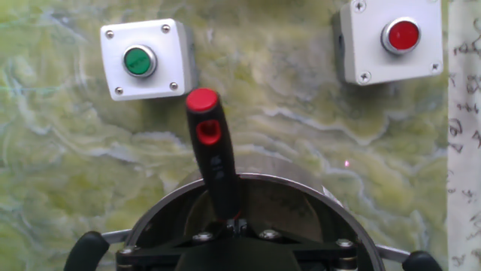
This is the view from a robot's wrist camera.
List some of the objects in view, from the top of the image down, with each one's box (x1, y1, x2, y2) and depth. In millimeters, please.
- white paper: [447, 0, 481, 271], 393 mm
- metal pot: [126, 155, 385, 271], 392 mm

